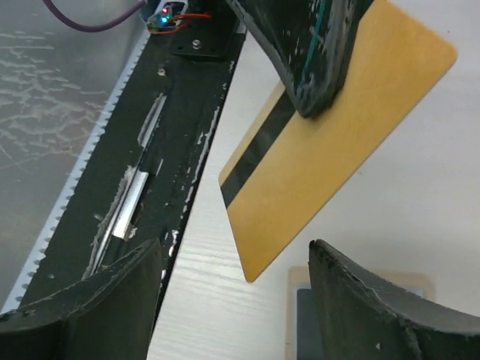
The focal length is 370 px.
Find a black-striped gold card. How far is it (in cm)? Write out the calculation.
Location: (298, 156)
Endpoints: (230, 222), (415, 20)
Size in pixels = √((415 - 230)² + (222 - 20)²) = 274 px
True size ≈ 7.9 cm
Distance from the camera = focal length × true size / size in pixels = 370 × 7.9 / 274 = 10.7 cm
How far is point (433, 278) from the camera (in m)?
0.277
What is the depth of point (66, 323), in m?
0.069
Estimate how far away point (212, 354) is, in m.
0.268
